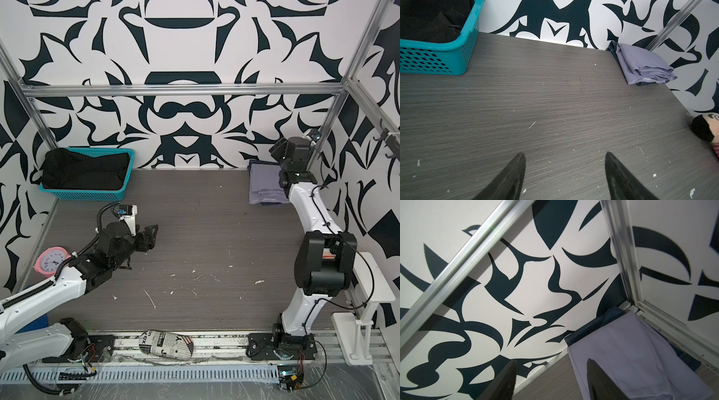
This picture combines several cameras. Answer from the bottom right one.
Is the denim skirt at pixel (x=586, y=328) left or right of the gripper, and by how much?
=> right: 131 millimeters
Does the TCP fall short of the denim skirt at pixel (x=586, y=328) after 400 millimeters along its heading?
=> no
